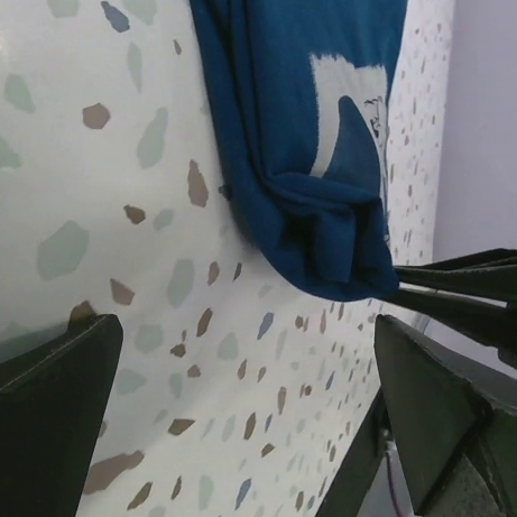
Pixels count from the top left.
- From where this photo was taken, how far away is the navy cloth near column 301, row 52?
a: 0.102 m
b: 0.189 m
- b
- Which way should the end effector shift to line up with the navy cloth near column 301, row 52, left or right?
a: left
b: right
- b
